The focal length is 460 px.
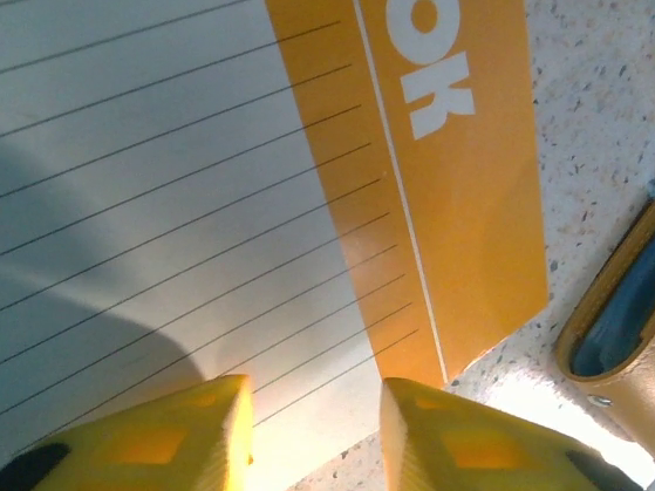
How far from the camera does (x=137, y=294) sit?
0.081 metres

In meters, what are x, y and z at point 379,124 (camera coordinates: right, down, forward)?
(0.011, -0.026, 0.096)

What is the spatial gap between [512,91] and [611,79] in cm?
3.9

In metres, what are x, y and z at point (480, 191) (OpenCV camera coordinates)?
(0.039, -0.014, 0.116)

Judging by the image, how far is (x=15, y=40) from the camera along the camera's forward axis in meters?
0.063

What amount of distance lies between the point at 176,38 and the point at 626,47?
124mm

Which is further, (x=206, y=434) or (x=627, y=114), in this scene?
(x=627, y=114)

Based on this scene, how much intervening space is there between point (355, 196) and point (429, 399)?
4.3 cm

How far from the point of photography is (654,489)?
227 millimetres

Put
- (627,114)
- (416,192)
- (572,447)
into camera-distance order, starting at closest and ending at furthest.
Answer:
(572,447), (416,192), (627,114)

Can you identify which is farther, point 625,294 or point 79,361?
point 625,294

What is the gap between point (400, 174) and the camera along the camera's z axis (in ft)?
0.337

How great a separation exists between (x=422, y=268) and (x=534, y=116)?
5.0 centimetres

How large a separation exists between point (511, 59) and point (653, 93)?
0.063 meters

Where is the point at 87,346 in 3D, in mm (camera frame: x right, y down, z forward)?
(-43, 18, 79)

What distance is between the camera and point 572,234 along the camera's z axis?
0.140 metres

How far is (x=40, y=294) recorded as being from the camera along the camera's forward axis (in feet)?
0.241

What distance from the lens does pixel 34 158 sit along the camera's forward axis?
0.223 ft

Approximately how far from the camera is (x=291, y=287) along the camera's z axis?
0.318ft

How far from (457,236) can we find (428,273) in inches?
0.48

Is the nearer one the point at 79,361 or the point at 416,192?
the point at 79,361

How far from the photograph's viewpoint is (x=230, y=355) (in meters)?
0.094

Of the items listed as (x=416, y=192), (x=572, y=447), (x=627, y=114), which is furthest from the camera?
(x=627, y=114)
